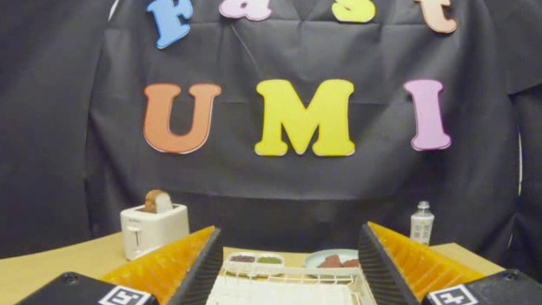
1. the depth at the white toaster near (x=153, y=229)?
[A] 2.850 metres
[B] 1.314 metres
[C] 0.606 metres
C
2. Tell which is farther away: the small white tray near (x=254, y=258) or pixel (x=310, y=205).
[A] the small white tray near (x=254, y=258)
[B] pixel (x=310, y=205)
B
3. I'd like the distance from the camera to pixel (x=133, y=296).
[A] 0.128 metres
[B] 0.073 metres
B
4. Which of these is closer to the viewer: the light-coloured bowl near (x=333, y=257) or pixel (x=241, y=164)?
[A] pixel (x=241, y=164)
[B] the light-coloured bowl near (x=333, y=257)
B
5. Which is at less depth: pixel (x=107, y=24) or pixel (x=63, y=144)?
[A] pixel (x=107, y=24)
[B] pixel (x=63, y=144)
B
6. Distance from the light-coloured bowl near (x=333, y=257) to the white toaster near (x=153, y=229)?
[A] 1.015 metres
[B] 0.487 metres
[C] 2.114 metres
B
